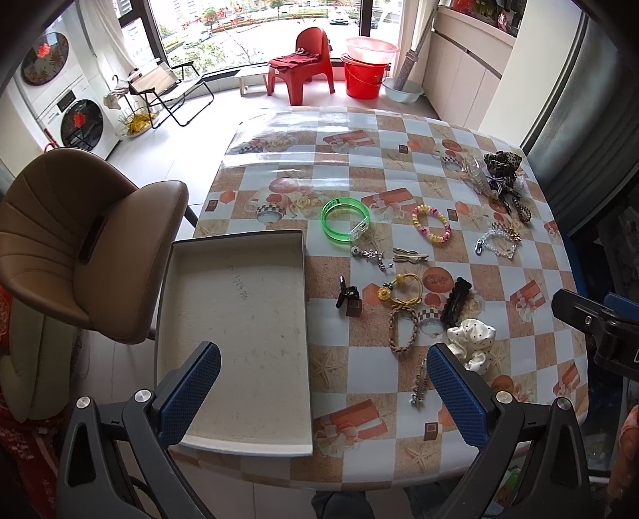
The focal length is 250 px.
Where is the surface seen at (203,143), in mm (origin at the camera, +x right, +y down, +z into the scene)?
(-784, -854, 1335)

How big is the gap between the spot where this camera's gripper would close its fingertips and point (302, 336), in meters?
0.19

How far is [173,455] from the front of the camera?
0.778ft

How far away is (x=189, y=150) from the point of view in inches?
51.90

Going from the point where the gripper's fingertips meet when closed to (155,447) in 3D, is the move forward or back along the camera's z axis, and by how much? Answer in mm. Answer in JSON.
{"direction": "back", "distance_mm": 87}

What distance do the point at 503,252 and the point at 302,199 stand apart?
0.37 m

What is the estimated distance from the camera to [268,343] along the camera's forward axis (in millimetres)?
306

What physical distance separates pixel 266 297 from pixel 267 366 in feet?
0.31

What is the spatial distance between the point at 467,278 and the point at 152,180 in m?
1.71

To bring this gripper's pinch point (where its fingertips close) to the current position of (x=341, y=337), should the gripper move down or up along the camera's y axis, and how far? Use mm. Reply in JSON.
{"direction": "down", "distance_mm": 50}

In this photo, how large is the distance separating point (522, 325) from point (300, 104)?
1.78m

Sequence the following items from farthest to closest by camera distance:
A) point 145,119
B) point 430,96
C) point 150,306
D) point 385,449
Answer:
point 145,119 > point 430,96 > point 150,306 > point 385,449

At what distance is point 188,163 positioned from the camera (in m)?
1.27

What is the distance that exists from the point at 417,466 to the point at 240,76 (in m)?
2.27

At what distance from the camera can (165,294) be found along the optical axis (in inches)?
12.09

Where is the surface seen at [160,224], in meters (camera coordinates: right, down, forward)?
(-0.432, -0.129, 0.546)

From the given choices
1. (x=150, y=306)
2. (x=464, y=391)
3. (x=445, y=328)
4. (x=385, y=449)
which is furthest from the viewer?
(x=150, y=306)

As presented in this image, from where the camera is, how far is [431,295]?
0.33 m

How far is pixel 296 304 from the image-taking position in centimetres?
32.8

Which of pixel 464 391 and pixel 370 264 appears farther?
pixel 370 264

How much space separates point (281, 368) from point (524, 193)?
2.080 ft

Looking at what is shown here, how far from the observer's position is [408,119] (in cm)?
48.8

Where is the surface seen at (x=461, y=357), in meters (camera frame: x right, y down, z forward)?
(0.185, 0.113, 0.277)

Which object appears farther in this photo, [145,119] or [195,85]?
[145,119]

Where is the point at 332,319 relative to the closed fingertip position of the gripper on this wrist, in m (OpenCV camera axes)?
(0.013, 0.027, 0.193)

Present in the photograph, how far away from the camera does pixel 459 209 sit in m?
0.39

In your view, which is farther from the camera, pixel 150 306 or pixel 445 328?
pixel 150 306
